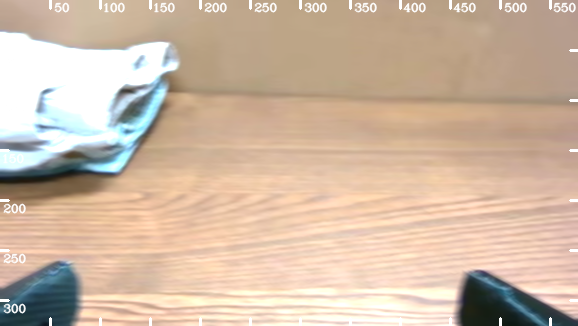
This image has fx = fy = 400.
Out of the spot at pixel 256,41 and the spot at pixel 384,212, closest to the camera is the spot at pixel 384,212.
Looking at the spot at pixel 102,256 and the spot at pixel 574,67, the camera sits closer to the spot at pixel 102,256.
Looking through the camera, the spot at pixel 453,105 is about 26 in away.
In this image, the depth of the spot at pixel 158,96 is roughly 19 in.
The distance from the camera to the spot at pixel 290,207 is 16 in.
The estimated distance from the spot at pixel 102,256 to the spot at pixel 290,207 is 7 in.
